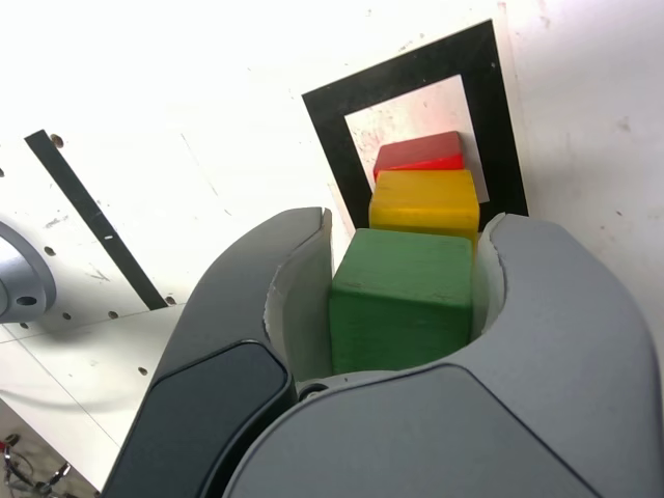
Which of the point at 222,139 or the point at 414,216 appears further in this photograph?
the point at 222,139

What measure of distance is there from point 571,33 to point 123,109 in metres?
0.240

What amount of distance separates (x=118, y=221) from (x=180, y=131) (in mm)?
91

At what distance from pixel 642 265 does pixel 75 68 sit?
345 mm

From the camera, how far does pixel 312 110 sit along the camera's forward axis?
21.9 centimetres

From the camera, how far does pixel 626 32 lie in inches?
6.87

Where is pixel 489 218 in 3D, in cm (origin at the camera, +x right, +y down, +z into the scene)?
(9.1, -1.8, 23.0)

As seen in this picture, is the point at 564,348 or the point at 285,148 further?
the point at 285,148

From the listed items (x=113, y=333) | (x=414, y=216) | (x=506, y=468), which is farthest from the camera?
(x=113, y=333)

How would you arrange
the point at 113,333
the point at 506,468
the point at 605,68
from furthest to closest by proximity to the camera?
the point at 113,333 → the point at 605,68 → the point at 506,468

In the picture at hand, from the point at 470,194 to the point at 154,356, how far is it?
314 mm

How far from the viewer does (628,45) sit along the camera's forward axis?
0.177 meters

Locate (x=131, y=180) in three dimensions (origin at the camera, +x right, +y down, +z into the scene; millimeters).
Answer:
(-131, -46, 267)

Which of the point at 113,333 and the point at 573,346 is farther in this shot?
the point at 113,333

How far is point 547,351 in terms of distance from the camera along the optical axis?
63 mm

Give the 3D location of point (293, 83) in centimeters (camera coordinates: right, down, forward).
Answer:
(-1.9, -8.8, 21.4)

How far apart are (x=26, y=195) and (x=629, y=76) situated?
37.5 cm

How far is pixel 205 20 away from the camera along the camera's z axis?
0.677ft

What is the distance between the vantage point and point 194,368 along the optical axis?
7.0 centimetres

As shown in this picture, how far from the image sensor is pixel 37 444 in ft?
6.895

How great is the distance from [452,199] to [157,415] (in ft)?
0.415

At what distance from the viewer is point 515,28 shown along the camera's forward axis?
0.597ft

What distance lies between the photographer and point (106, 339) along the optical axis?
1.185 feet
